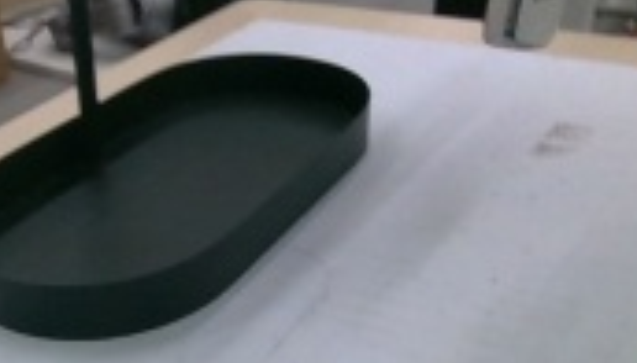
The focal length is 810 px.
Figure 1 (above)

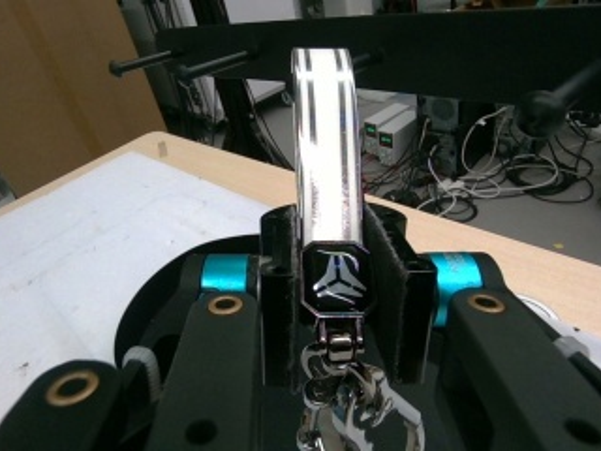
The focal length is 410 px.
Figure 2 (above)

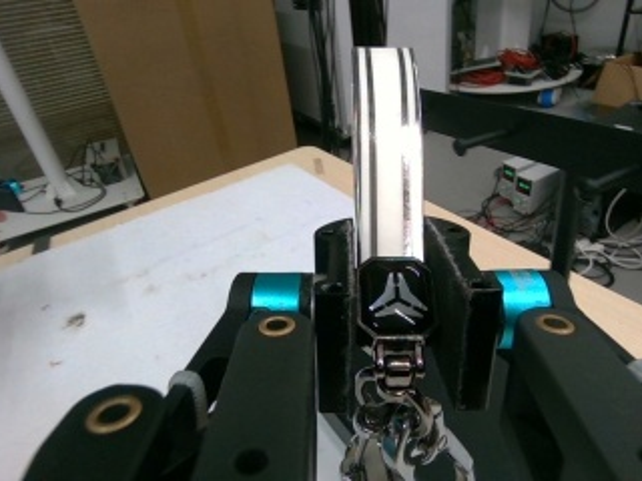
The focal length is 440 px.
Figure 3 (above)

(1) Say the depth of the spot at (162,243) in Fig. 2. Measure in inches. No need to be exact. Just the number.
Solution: 16
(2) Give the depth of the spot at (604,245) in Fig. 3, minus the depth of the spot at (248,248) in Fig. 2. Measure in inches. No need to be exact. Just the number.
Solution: 45
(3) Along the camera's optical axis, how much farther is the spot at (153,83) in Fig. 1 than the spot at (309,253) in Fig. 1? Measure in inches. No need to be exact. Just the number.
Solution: 5
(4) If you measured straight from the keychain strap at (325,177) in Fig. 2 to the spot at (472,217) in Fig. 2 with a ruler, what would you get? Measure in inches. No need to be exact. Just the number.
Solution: 57
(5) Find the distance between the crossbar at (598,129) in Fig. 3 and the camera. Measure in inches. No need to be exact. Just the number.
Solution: 7
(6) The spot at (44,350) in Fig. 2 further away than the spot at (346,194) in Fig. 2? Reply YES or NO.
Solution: YES.
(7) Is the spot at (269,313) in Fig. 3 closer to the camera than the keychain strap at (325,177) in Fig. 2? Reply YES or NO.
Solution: YES.
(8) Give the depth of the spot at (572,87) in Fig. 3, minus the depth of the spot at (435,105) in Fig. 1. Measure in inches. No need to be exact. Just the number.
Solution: 86
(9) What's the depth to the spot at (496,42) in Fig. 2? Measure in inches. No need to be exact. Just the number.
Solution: 4
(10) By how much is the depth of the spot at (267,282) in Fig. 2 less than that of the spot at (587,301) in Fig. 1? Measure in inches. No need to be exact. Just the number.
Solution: 12
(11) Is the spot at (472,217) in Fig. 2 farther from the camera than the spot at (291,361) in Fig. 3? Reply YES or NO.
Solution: YES.
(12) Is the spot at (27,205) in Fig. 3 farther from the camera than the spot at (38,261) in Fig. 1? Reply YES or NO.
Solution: YES.
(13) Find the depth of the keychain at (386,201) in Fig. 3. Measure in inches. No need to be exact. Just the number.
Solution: 4
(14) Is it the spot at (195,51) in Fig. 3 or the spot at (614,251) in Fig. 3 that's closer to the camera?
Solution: spot at (614,251) in Fig. 3
